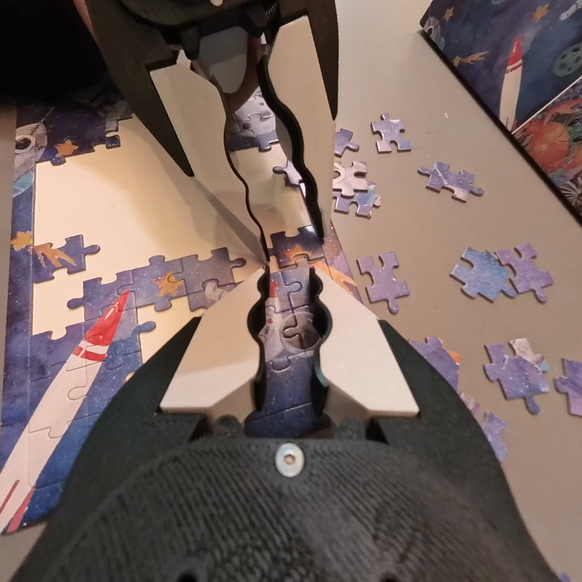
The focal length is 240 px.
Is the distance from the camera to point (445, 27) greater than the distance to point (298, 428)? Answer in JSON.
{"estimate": true}
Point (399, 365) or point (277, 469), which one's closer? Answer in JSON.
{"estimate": "point (277, 469)"}
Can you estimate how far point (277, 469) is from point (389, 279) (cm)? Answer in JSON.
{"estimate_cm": 14.2}
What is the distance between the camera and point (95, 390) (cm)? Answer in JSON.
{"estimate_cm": 14.0}
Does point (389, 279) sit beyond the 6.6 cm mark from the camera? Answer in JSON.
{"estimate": true}
